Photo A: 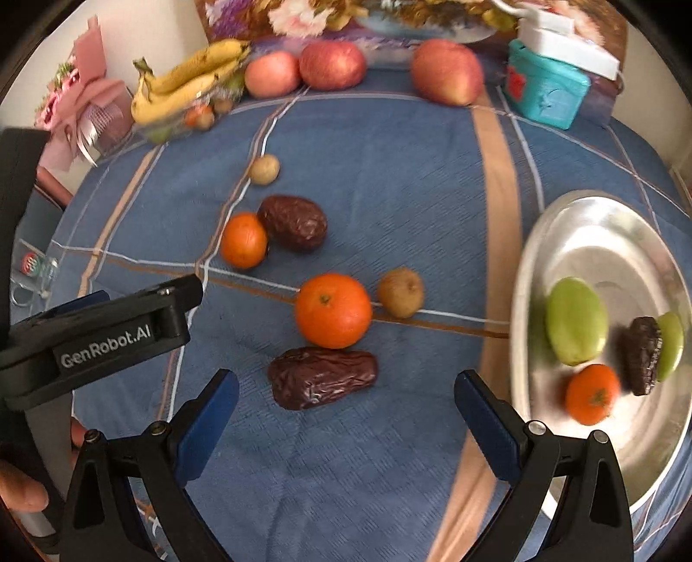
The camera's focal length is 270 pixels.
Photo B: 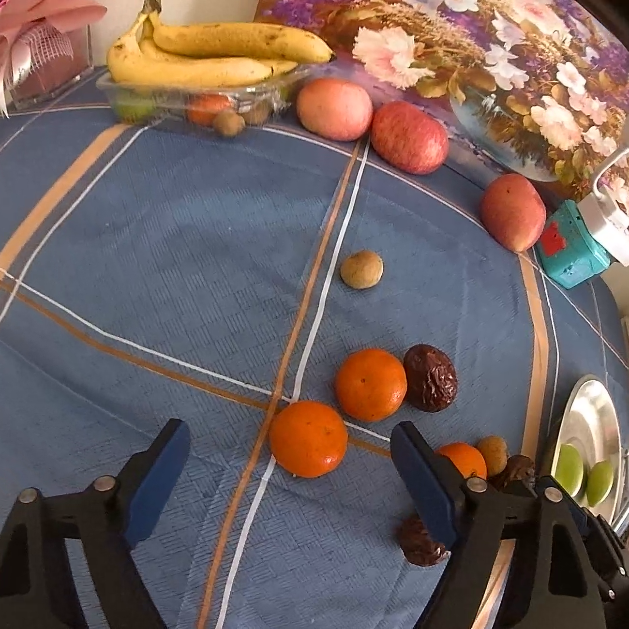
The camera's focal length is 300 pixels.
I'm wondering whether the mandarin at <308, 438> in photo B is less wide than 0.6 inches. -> No
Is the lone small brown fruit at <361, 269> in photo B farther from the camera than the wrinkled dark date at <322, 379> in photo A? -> Yes
